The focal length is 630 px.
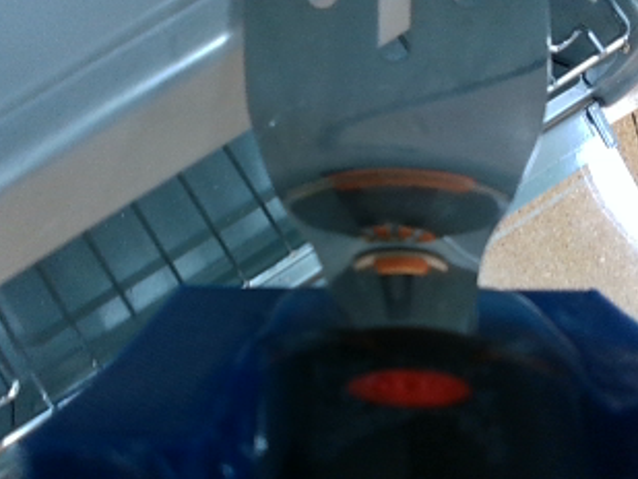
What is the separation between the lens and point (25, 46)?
0.100m

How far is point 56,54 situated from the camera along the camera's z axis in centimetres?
10.0

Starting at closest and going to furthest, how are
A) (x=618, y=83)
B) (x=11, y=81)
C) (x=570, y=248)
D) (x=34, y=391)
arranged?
(x=11, y=81) < (x=34, y=391) < (x=618, y=83) < (x=570, y=248)

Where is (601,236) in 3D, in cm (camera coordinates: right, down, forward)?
(15.5, -0.2, 34.6)

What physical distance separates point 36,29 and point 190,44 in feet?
0.079

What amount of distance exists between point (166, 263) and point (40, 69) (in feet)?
0.383

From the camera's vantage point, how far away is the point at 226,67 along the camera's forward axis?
10.5 centimetres

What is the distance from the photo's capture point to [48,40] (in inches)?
3.95

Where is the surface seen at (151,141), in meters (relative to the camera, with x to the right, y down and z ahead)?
(-0.028, -0.017, 0.107)

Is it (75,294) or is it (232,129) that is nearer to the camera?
(232,129)

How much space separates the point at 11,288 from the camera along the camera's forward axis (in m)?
0.208

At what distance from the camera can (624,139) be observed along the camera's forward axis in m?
0.354

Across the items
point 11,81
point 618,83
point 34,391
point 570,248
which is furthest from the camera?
point 570,248

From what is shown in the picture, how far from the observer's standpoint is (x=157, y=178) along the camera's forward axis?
0.373 ft

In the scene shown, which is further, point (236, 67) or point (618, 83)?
point (618, 83)

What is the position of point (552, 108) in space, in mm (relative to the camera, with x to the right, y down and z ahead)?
(99, -55, 266)

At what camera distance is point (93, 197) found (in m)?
0.109

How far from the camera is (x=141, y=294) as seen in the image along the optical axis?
0.683 feet

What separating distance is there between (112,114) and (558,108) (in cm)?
21.6

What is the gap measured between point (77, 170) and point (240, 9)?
0.122 feet

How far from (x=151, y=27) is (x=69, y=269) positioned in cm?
12.8

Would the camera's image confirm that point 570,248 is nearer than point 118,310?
No
